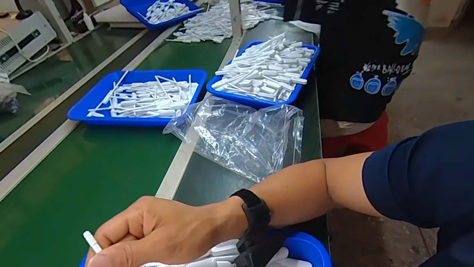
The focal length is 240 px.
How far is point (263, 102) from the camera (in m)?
0.732
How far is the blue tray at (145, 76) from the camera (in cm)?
73.8
